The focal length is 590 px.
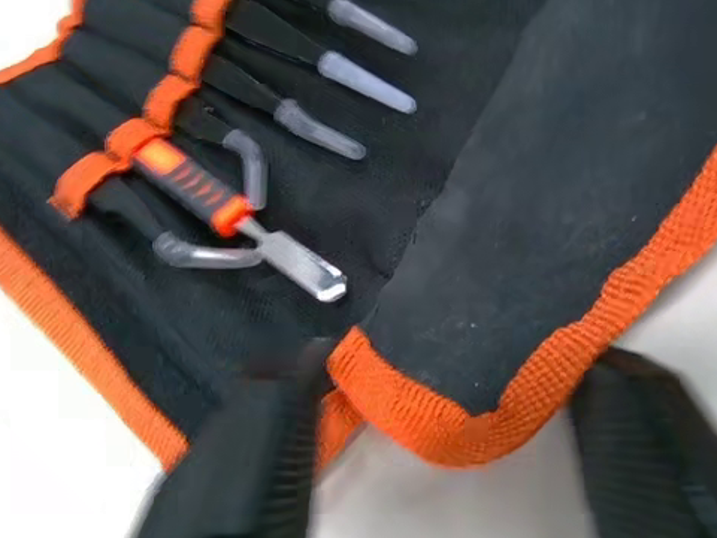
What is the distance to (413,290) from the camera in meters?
0.099

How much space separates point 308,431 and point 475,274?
3.7cm

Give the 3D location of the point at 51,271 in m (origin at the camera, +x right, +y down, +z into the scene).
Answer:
(-0.069, 0.001, 0.135)

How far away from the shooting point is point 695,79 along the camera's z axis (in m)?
0.088

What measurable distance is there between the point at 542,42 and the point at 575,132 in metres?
0.018

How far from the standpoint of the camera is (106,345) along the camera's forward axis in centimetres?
12.5

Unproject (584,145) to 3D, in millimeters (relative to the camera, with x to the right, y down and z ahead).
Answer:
(36, -20, 93)

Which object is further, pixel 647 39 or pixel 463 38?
pixel 463 38

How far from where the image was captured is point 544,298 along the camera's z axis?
8.9 cm

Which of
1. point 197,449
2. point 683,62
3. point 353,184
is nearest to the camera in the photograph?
point 197,449

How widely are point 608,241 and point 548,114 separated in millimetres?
24

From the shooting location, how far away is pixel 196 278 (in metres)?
0.126

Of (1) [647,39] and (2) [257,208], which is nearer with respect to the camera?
(1) [647,39]

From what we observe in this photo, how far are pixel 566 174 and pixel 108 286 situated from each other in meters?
0.098

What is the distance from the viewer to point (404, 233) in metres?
0.115

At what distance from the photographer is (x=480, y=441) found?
0.283 ft

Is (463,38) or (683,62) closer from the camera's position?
(683,62)

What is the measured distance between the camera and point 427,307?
97 millimetres

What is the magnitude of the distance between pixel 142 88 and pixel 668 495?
142mm

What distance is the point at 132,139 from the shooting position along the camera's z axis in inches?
5.55

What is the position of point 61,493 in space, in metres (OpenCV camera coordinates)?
(-0.066, 0.050, 0.132)

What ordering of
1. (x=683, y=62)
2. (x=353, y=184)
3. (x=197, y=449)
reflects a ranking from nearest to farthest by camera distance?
(x=197, y=449), (x=683, y=62), (x=353, y=184)

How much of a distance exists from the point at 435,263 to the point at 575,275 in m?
0.023
